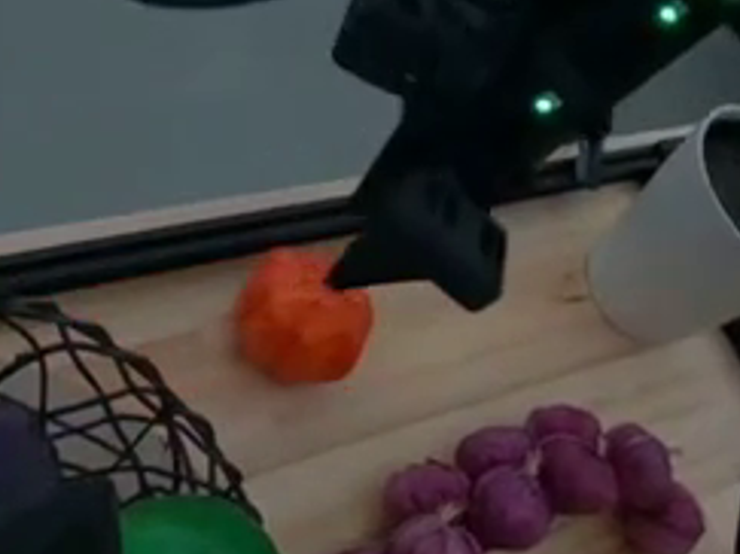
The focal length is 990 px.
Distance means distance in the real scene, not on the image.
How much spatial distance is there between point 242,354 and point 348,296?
7.2 centimetres

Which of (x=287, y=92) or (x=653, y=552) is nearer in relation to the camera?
(x=653, y=552)

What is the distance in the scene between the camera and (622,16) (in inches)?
14.71

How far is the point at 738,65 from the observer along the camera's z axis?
2.576 m

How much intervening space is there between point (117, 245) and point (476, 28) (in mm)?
250

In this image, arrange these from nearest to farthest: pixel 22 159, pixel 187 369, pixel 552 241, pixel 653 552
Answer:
1. pixel 187 369
2. pixel 653 552
3. pixel 552 241
4. pixel 22 159

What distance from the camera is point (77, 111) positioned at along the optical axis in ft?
5.077

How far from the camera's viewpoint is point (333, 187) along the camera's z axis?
2.123ft

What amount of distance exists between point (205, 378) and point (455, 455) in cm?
15.5

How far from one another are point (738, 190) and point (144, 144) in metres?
1.110

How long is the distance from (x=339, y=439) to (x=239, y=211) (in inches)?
5.84

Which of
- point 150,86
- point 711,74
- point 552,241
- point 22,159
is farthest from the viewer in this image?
point 711,74

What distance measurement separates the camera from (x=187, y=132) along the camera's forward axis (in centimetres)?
163.6

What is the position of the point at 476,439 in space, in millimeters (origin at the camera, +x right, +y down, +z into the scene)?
(61, 95, 567)

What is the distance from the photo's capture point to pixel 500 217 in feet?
2.369

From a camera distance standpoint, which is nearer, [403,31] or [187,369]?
[403,31]

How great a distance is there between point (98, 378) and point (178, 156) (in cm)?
114.3

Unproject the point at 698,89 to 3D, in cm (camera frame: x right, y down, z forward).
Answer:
(79.4, -44.8, 244.1)

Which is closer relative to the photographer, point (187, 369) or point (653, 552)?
point (187, 369)

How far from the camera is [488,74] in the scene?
0.400 m

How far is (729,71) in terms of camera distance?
8.351 feet

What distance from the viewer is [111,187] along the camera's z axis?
1.506 metres

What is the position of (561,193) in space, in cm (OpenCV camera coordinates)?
(14.6, -6.3, 76.5)
